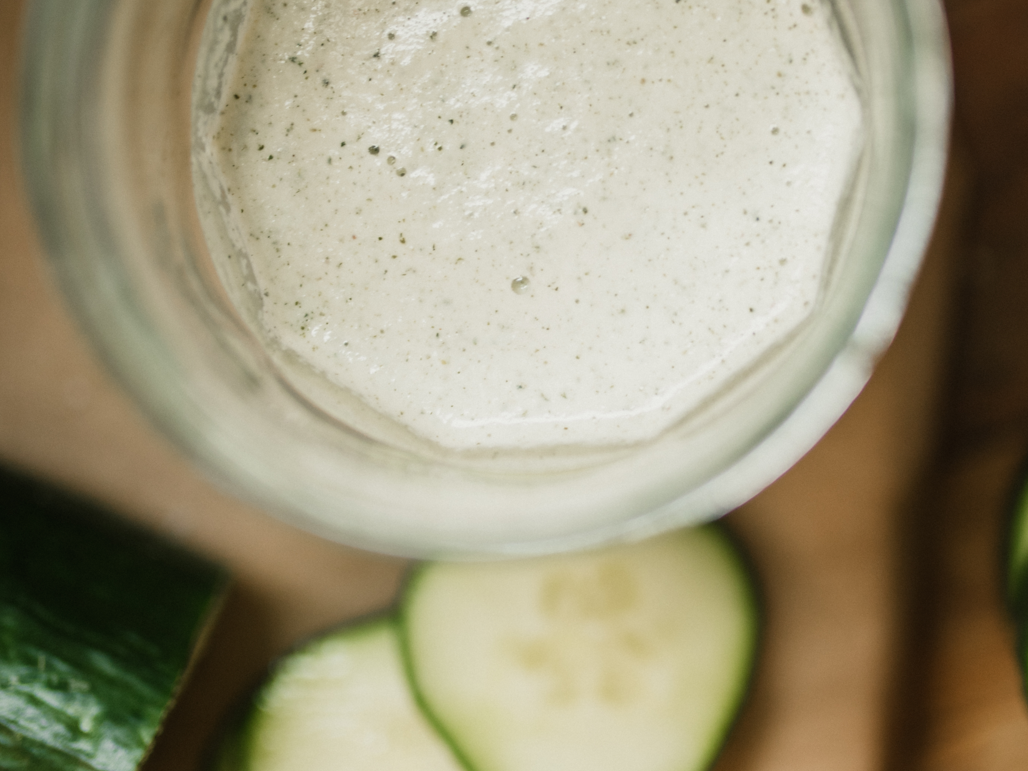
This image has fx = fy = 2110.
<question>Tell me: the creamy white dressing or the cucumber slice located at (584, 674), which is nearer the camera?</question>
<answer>creamy white dressing</answer>
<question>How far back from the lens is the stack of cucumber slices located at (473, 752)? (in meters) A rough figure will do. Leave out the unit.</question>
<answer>0.26</answer>
